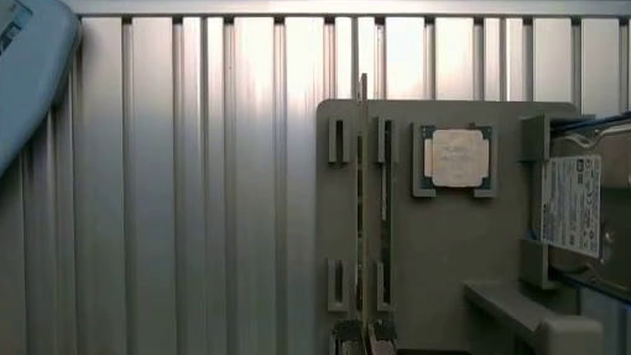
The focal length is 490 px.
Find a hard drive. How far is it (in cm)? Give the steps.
Pixel: (618, 214)
Edges: (618, 118), (618, 298)
Span in pixels = 298 - 118 = 180 px
Physical span ≈ 10.3 cm
Distance from the camera = focal length · physical span / span in pixels = 490 · 10.3 / 180 = 28.0 cm
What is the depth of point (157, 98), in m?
0.381
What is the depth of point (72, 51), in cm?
35.9
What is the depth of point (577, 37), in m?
0.395
